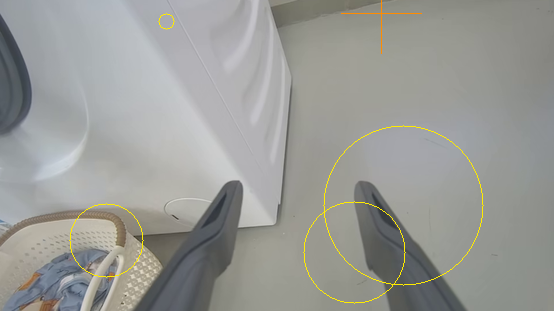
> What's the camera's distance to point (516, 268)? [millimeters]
Around 325 mm.
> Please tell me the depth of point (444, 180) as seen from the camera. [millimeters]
424 mm.
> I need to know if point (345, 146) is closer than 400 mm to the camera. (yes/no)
No.
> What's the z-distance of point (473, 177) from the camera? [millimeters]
412 mm.
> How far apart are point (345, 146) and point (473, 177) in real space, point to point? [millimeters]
About 210 mm.
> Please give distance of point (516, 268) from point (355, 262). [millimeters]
It comes to 191 mm.
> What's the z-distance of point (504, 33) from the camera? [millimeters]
581 mm, roughly.
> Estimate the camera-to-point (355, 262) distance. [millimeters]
Approximately 393 mm.
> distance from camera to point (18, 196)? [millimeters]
Its depth is about 441 mm.
